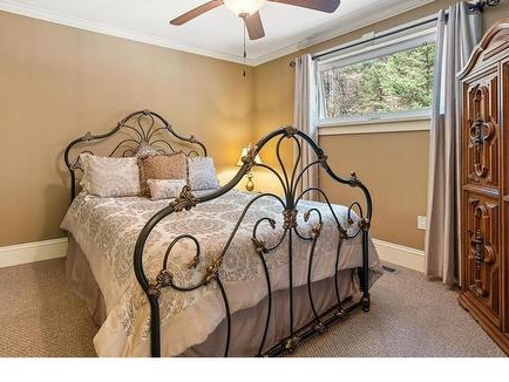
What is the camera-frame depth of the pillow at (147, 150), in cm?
331.8
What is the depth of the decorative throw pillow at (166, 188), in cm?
257.6
